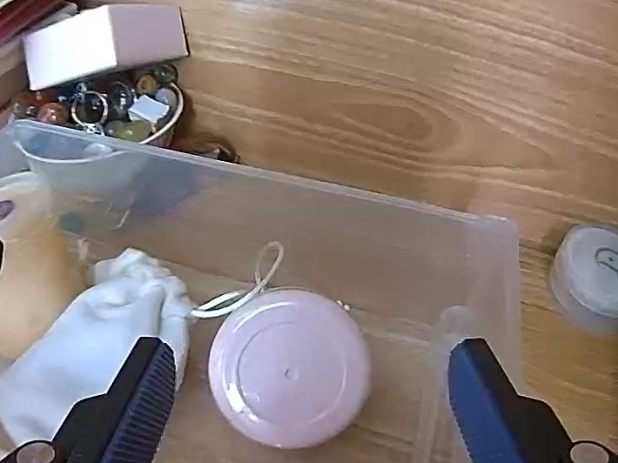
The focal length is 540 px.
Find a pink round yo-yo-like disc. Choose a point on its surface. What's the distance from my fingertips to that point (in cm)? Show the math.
Where the fingertips would meet: at (312, 366), depth ≈ 12.9 cm
Pink round yo-yo-like disc: at (290, 359), depth ≈ 19.1 cm
Forward = object depth - fingertip depth = 19.1 - 12.9 = 6.2 cm
Right of the fingertips ≈ -0.8 cm
Down from the fingertips ≈ 1.5 cm
Straight-line distance = √(forward² + right² + down²) = √(6.2² + (-0.8)² + 1.5²) = 6.4 cm
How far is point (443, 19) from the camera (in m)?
0.263
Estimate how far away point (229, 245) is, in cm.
26.5
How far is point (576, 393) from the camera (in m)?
0.245
